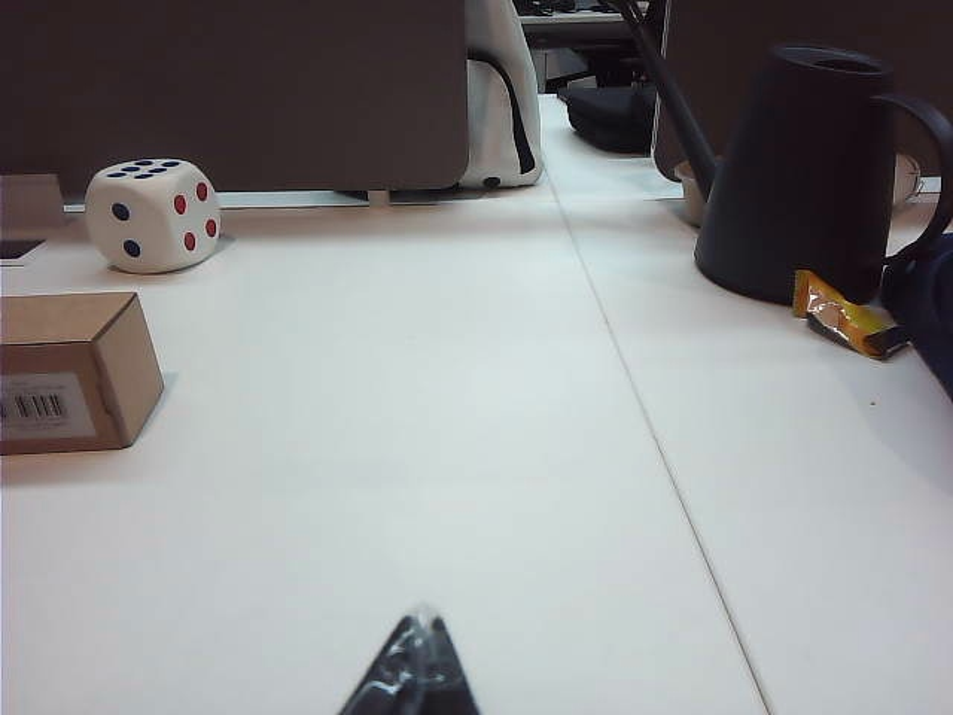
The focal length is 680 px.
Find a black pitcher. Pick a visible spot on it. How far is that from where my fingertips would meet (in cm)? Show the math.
Where the fingertips would meet: pixel (421, 619), depth ~ 9.6 cm
Black pitcher: pixel (804, 172), depth ~ 48.7 cm
Ahead = object depth - fingertip depth = 48.7 - 9.6 = 39.1 cm
Right of the fingertips ~ 23.8 cm
Down from the fingertips ~ -16.8 cm
Total distance = sqrt(ahead**2 + right**2 + down**2) = sqrt(39.1**2 + 23.8**2 + (-16.8)**2) = 48.8 cm
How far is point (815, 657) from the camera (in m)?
0.257
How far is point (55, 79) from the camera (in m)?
0.676
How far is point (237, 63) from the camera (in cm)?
67.2
